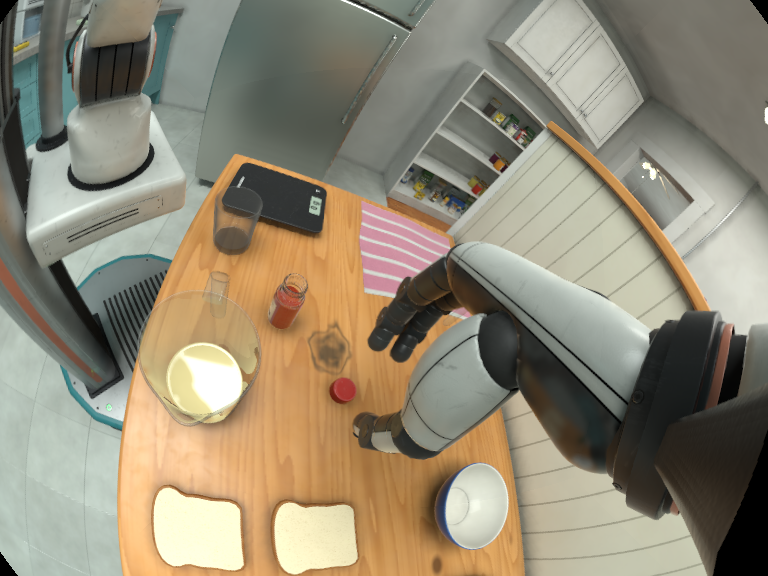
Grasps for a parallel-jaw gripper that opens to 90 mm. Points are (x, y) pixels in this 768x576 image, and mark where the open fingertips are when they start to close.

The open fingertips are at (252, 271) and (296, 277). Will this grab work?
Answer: No

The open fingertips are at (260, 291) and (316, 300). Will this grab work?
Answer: Yes

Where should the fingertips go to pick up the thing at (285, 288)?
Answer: [[269, 286], [309, 305]]

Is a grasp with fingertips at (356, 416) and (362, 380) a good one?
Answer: No

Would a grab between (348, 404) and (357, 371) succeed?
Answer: No

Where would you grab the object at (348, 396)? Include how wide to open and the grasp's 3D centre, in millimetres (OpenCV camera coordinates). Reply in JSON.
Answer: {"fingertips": [[330, 375], [352, 408]], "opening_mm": 60, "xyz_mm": [-65, 158, 403]}

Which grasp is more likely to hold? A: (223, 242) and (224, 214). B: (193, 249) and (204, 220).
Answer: A

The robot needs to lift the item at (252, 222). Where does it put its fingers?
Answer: [[210, 227], [260, 230]]

